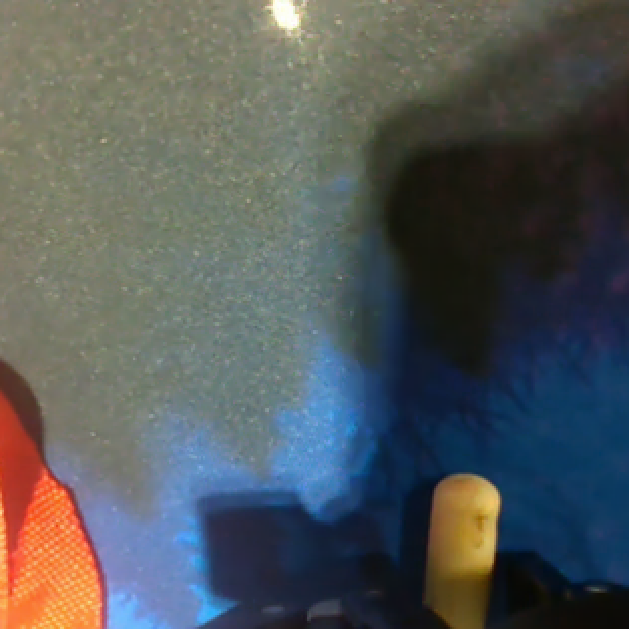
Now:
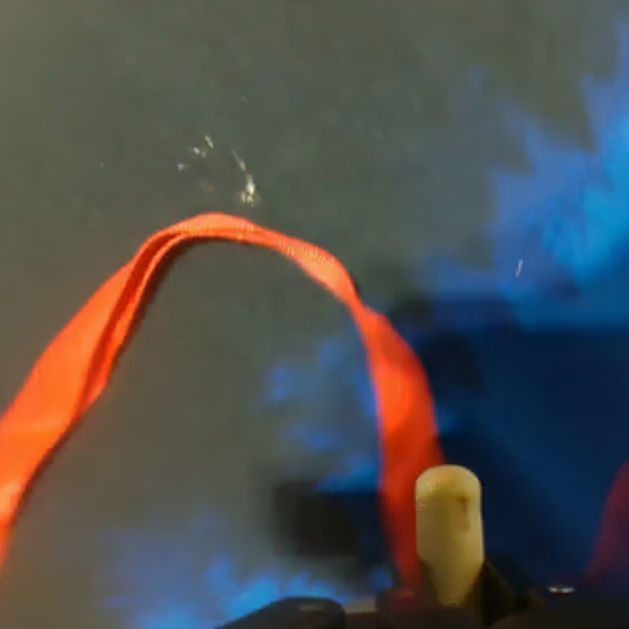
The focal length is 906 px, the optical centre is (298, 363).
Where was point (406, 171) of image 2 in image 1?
[182, 286]
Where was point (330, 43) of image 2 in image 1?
[121, 28]
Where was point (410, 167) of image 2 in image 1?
[190, 282]
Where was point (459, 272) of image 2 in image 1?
[213, 462]
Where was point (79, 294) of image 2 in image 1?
out of view
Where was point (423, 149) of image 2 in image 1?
[219, 261]
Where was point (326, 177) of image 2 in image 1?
[49, 246]
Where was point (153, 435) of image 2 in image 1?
out of view
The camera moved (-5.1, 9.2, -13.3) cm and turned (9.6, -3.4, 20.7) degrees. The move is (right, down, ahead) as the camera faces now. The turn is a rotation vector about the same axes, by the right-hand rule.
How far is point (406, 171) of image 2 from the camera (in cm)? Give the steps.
In image 1: (182, 286)
Lens distortion: small
Without the rotation = (182, 286) rotated by (-9.6, 3.4, -20.7) degrees = (243, 471)
Disparity in y = 471 - 171 = 300 px
Pixels from centre = 471 - 363 = 108 px
Depth = (focal length · move down - pixels from centre · move ahead) / disparity = (906 · 9.2 - 108 · (-13.3)) / 300 = (8335.2 - (-1436.4)) / 300 = 9771.6 / 300 = 32.6 cm
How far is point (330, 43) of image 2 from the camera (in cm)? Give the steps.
In image 1: (121, 28)
Lens distortion: small
Without the rotation = (121, 28) rotated by (-9.6, 3.4, -20.7) degrees = (106, 261)
Disparity in x = 106 - 330 = -224 px
Pixels from centre = 106 - 298 = -192 px
Depth = (focal length · move right - pixels from centre · move ahead) / disparity = (906 · (-5.1) - (-192) · (-13.3)) / (-224) = (-4620.6 - 2553.6) / (-224) = -7174.2 / (-224) = 32.0 cm
